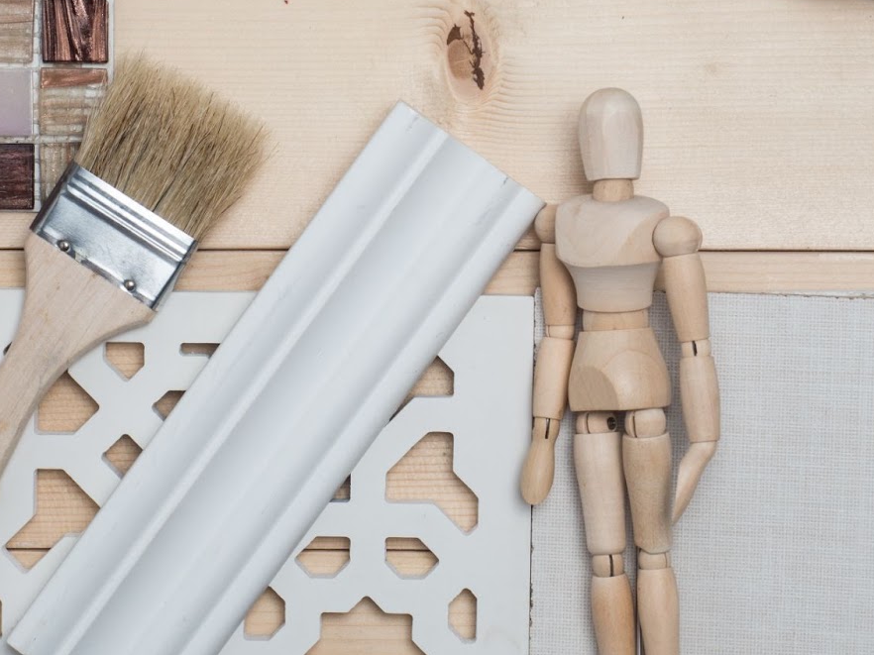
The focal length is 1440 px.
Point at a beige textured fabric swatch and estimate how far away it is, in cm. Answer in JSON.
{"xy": [803, 529], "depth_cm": 42.4}
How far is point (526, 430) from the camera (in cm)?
42.6
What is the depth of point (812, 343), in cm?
42.4
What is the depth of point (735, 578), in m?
0.42
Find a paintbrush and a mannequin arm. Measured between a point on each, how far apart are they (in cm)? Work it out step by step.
Paintbrush: at (78, 289), depth ≈ 41.4 cm
Mannequin arm: at (690, 348), depth ≈ 40.0 cm
Gap in the image plane ≈ 17.4 cm
Depth gap = 41.4 − 40.0 = 1.4 cm
Total distance = √(gap in the image plane² + depth gap²) = √(17.4² + 1.4²) = 17.5 cm
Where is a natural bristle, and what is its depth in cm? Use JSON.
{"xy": [171, 146], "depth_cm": 41.2}
